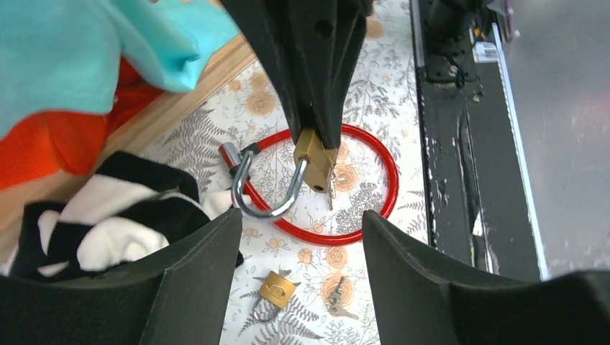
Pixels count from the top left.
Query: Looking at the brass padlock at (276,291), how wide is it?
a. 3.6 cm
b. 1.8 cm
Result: a.
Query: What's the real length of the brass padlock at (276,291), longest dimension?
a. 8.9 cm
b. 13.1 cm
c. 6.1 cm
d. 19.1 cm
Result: c.
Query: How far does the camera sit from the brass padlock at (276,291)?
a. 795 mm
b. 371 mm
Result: b.
